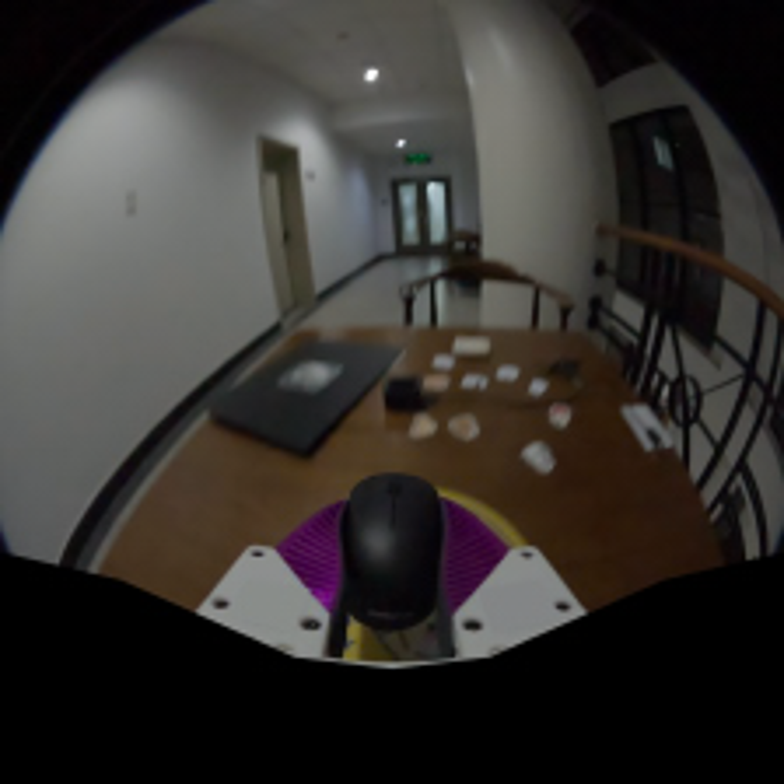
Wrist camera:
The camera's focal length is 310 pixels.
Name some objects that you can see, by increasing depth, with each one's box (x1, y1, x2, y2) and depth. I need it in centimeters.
- small black box: [385, 374, 427, 410]; 40.1 cm
- black laptop: [210, 340, 402, 455]; 43.1 cm
- small white card: [528, 378, 550, 399]; 44.2 cm
- small white card: [497, 364, 522, 382]; 48.5 cm
- small white card: [430, 354, 455, 371]; 53.2 cm
- wooden chair: [399, 259, 574, 332]; 120.4 cm

